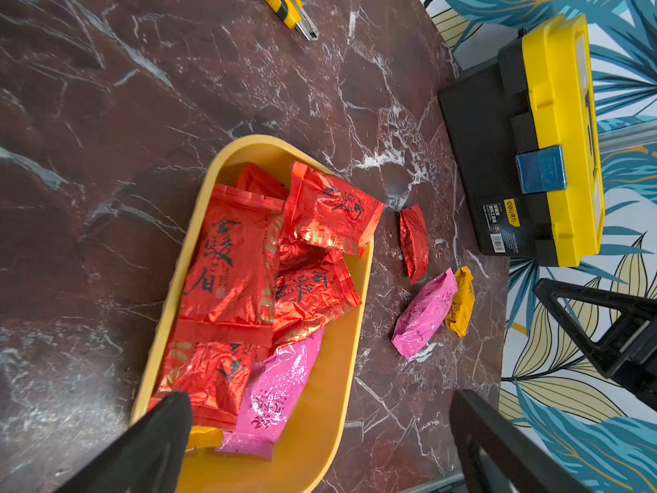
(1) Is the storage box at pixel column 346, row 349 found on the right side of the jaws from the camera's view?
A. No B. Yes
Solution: B. Yes
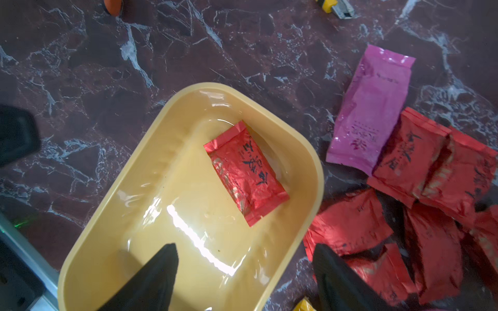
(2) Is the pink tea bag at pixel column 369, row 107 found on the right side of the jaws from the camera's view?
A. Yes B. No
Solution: A. Yes
